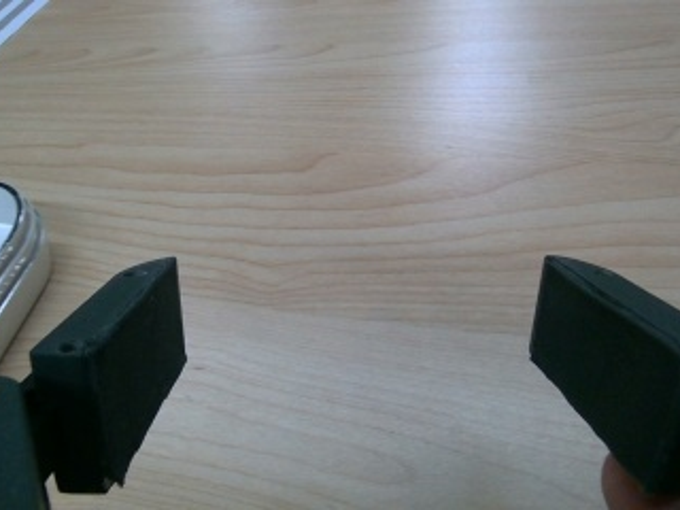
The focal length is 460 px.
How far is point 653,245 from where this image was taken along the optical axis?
17.0 centimetres

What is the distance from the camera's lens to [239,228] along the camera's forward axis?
19.3cm

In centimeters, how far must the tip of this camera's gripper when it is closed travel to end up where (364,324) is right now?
5.2

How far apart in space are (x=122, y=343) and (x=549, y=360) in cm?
7.6

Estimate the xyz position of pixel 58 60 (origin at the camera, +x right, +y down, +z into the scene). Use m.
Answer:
(-0.188, -0.130, 0.298)

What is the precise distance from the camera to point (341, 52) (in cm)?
26.8

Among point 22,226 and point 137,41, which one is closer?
point 22,226

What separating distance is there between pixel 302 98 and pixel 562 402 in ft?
0.609

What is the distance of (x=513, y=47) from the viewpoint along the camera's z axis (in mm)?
254

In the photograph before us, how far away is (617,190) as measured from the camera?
0.187m

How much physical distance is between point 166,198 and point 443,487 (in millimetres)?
162

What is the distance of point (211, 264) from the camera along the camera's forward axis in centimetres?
18.3

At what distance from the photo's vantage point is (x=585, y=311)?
8.0 cm

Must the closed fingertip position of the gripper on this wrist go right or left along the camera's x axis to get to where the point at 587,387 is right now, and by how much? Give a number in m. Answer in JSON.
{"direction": "right", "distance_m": 0.038}

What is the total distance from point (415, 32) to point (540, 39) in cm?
6.9

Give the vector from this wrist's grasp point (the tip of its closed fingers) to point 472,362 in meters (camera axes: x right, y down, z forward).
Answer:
(0.039, 0.028, 0.037)

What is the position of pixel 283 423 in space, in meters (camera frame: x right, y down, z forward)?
(-0.018, 0.053, 0.143)

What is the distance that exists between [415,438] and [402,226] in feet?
0.269

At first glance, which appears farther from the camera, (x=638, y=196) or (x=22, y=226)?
(x=638, y=196)

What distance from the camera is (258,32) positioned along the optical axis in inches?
11.52

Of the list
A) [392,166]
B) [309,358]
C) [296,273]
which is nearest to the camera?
[309,358]

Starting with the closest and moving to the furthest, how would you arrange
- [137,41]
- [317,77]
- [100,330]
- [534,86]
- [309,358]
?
[100,330], [309,358], [534,86], [317,77], [137,41]

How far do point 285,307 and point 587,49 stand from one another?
8.26 inches

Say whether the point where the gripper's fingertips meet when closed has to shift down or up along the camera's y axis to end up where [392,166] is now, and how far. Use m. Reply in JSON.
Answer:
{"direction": "up", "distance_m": 0.046}

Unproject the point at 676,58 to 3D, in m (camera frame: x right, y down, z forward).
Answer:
(0.166, -0.097, 0.234)

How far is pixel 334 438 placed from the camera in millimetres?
139

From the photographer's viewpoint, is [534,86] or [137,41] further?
[137,41]
